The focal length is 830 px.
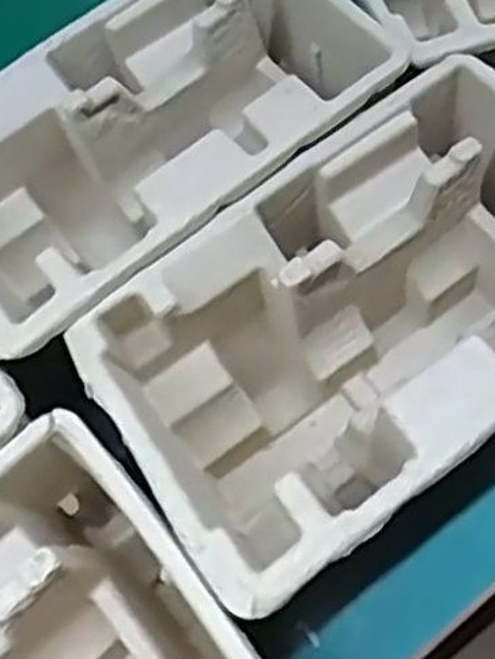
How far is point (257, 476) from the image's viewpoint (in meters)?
0.42

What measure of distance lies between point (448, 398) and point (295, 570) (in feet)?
0.27

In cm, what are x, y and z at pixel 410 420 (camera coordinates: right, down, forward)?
(6.2, 3.3, 31.7)

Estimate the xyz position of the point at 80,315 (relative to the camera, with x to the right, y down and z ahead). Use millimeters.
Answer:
(-68, -7, 347)

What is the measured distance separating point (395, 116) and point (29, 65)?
0.18 metres

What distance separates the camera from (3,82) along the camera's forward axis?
1.316ft

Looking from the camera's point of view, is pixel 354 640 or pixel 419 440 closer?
pixel 419 440

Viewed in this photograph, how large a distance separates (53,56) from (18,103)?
3.3 cm

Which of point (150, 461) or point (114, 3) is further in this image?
point (114, 3)

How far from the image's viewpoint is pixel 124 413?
0.33m

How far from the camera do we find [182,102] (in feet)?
1.39

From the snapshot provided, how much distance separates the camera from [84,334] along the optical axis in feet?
1.14

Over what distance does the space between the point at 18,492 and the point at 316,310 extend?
15.1cm

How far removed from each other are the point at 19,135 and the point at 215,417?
0.17 metres

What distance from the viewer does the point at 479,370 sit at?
0.32m

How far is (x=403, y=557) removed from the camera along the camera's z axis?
41.6cm

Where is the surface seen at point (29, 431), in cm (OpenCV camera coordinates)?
(-8.3, 3.7, 33.4)

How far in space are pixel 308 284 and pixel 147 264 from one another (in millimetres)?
68

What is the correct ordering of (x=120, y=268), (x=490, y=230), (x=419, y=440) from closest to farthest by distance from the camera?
(x=419, y=440) → (x=120, y=268) → (x=490, y=230)

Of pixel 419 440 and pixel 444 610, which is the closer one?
pixel 419 440

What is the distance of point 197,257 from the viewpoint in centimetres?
35.4

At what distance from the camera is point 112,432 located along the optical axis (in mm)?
335

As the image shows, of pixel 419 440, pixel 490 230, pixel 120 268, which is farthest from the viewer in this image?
pixel 490 230
